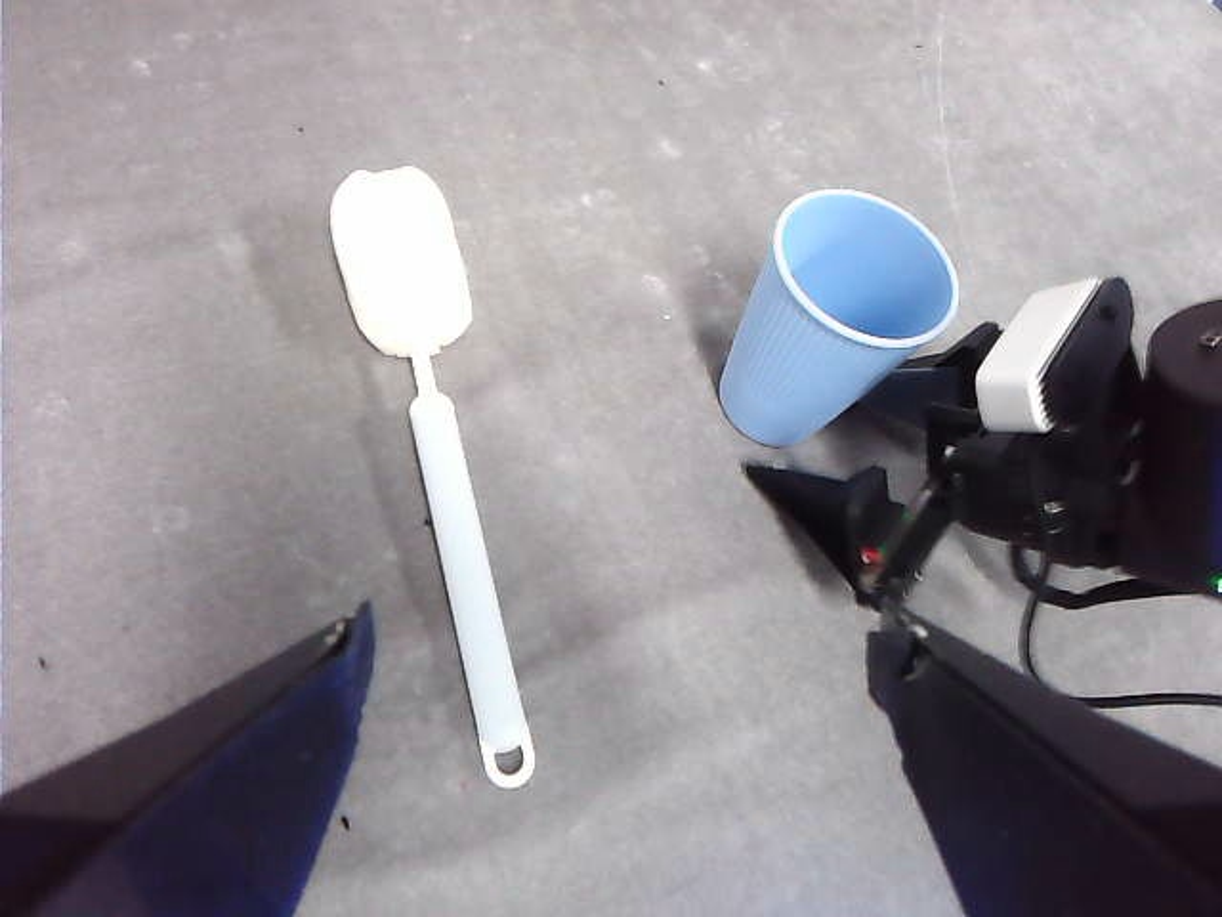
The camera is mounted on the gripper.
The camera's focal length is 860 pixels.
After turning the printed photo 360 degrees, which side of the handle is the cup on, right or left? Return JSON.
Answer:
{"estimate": "right"}
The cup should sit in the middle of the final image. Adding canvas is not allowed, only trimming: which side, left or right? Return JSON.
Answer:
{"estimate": "left"}
